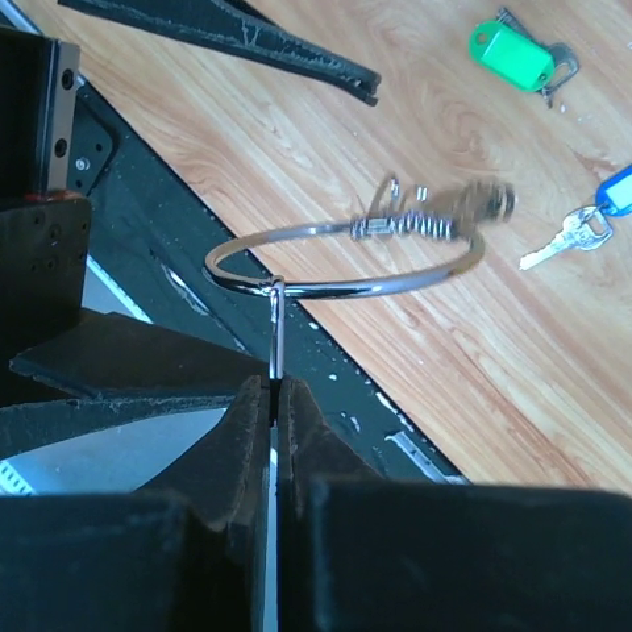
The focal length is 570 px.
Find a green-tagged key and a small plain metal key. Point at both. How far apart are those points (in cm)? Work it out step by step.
Green-tagged key: at (502, 49), depth ≈ 30.2 cm
Small plain metal key: at (579, 237), depth ≈ 32.7 cm
Offset across the image ≈ 11.3 cm
Depth offset = 32.7 - 30.2 = 2.5 cm
Total distance = sqrt(offset across the image^2 + depth offset^2) = sqrt(11.3^2 + 2.5^2) = 11.6 cm
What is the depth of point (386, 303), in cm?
39.8
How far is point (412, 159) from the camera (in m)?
0.351
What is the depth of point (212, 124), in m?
0.400
